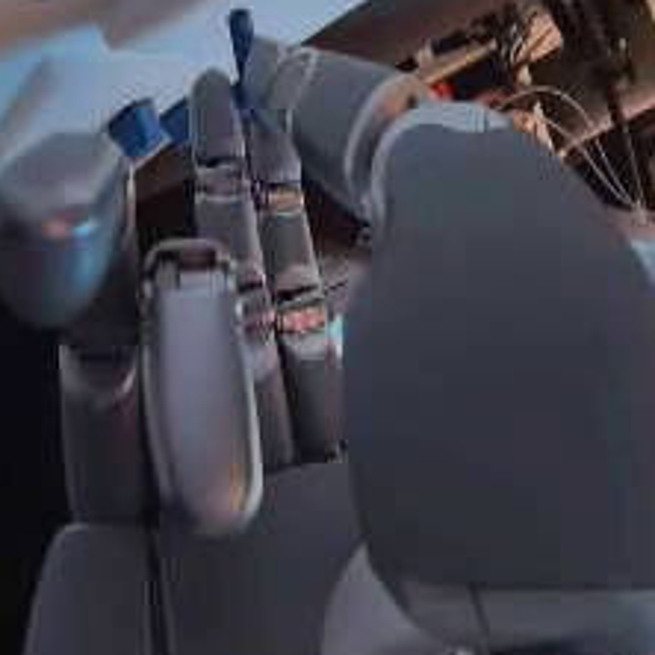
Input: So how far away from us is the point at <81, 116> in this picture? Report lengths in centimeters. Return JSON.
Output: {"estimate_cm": 13.7}
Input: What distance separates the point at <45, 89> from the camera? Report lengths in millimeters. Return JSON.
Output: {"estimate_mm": 105}
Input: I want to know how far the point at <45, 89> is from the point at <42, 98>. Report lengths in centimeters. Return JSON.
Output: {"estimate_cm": 0.5}
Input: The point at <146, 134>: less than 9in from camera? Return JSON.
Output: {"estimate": true}
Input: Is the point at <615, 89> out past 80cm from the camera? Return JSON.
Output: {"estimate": false}
